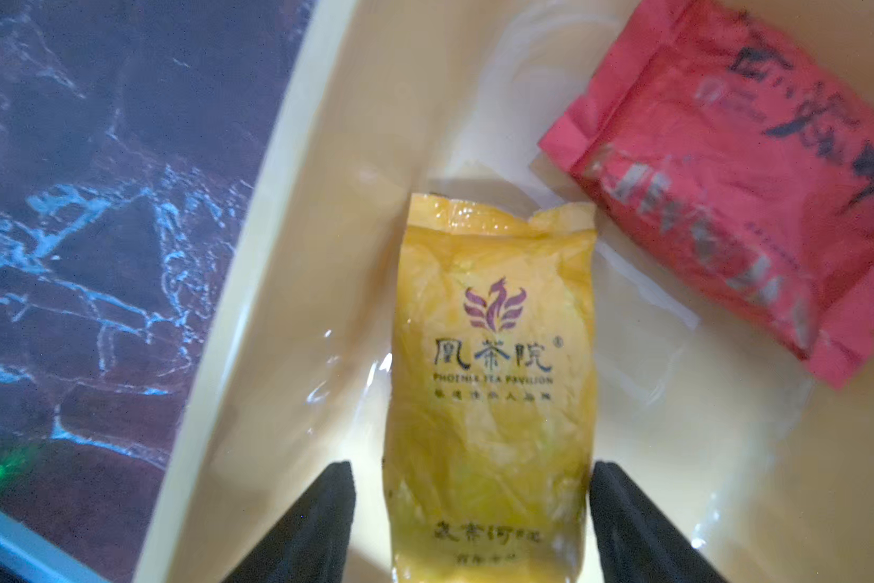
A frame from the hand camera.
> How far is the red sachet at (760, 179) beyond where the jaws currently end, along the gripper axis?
2.2 centimetres
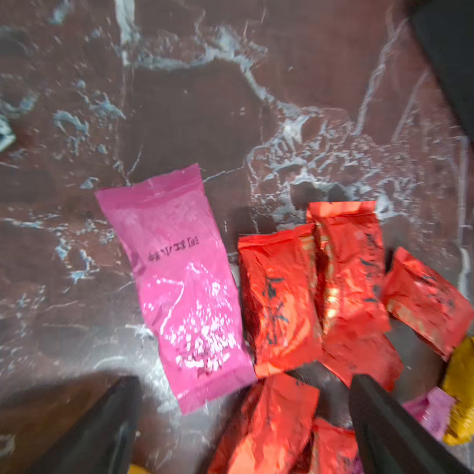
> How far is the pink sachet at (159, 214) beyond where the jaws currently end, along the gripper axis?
6.8 centimetres
